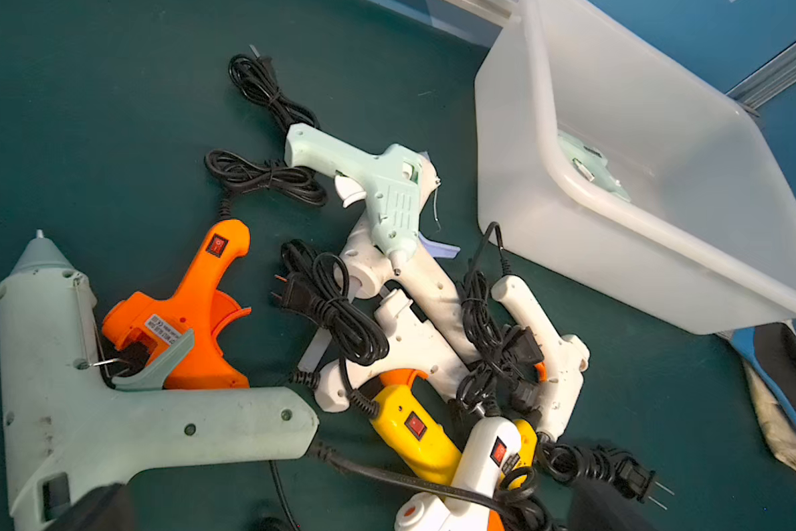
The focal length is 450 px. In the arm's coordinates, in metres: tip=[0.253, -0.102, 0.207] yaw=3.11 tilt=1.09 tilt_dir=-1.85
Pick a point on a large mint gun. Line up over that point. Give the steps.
Large mint gun: at (57, 398)
Where the gripper would land: (207, 507)
Offset right in the image ≈ -0.080 m
Offset up in the image ≈ 0.038 m
Image right, in the arm's axes = (cos(yaw), sin(yaw)) = (cos(3.11), sin(3.11)) = (-1.000, 0.032)
Image up, in the arm's axes = (-sin(yaw), cos(yaw)) = (-0.032, -1.000)
Move = offset right × image right + offset up × image up = -0.080 × (-1.000, 0.032) + 0.038 × (-0.032, -1.000) = (0.079, -0.041) m
New position = tip + move = (0.253, -0.102) + (0.079, -0.041) = (0.332, -0.143) m
Distance to move = √(0.079² + (-0.041)²) = 0.089 m
Lined up already (within 0.02 m)? 0.089 ≥ 0.02, so no
